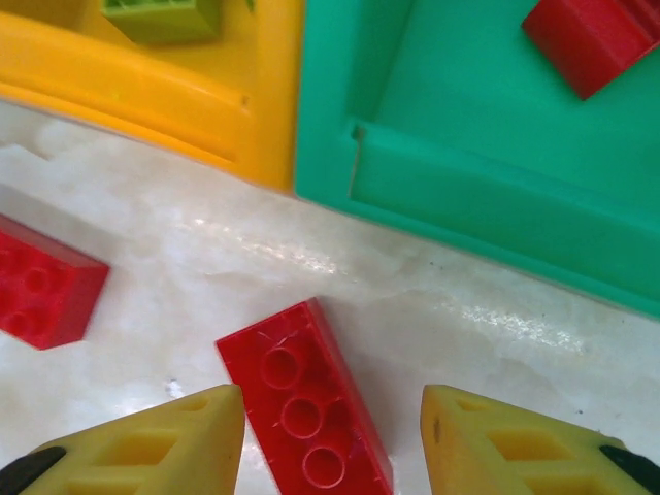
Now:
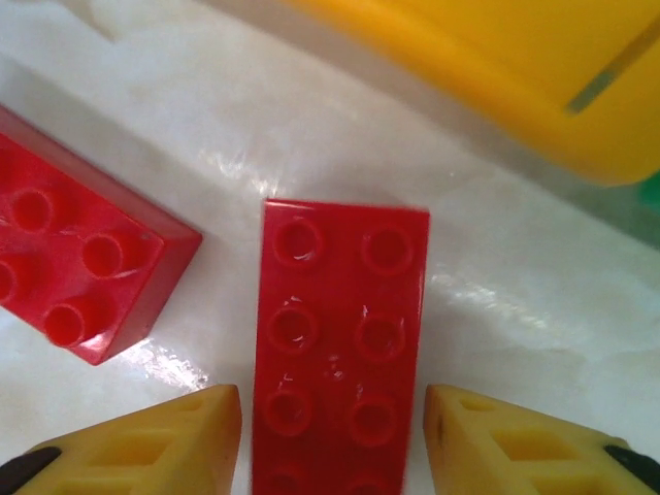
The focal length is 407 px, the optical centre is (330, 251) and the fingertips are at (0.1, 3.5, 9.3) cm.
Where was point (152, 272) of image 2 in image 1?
[70, 289]
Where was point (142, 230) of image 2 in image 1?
[59, 263]
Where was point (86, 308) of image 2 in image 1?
[31, 314]
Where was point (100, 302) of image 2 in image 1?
[40, 310]
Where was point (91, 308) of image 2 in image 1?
[35, 314]
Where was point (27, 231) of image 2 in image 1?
out of view
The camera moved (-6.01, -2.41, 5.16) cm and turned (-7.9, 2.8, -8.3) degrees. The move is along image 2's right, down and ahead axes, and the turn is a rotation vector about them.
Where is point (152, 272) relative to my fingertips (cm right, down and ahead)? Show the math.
Match in image 1: (70, 289)
Lens distortion: small
With the camera's turn undone = (70, 289) rotated by (7.9, -2.8, 8.3) degrees = (41, 192)
Disparity in x = 41 - 152 = -111 px
Pixels from centre = 41 - 330 = -289 px
Depth = (focal length * move right - pixels from centre * move ahead) / disparity = (407 * (-6.01) - (-289) * 5.16) / (-111) = (-2446.07 - (-1491.24)) / (-111) = -954.83 / (-111) = 8.6 cm
Right of the camera = (x - centre x) * depth / focal length = (152 - 330) * 8.6 / 407 = -3.8 cm
Down from the camera = (y - centre y) * depth / focal length = (272 - 251) * 8.6 / 407 = 0.4 cm
Offset = (right, down, depth) - fingertips = (-3.8, 0.4, 8.6) - (0.1, 3.5, 9.3) = (-3.9, -3.1, -0.7) cm
If I closed now, would that point be between the fingertips? no
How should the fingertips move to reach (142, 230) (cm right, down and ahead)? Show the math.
Match in image 1: (59, 263)
Lens distortion: small
With the camera's turn undone = (59, 263) rotated by (7.9, -2.8, 8.3) degrees = (31, 164)
Disparity in x = 31 - 142 = -111 px
Pixels from centre = 31 - 330 = -299 px
Depth = (focal length * move right - pixels from centre * move ahead) / disparity = (407 * (-6.01) - (-299) * 5.16) / (-111) = (-2446.07 - (-1542.84)) / (-111) = -903.23 / (-111) = 8.1 cm
Right of the camera = (x - centre x) * depth / focal length = (142 - 330) * 8.1 / 407 = -3.7 cm
Down from the camera = (y - centre y) * depth / focal length = (230 - 251) * 8.1 / 407 = -0.4 cm
Offset = (right, down, depth) - fingertips = (-3.7, -0.4, 8.1) - (0.1, 3.5, 9.3) = (-3.8, -3.9, -1.2) cm
If I closed now, would that point be between the fingertips? no
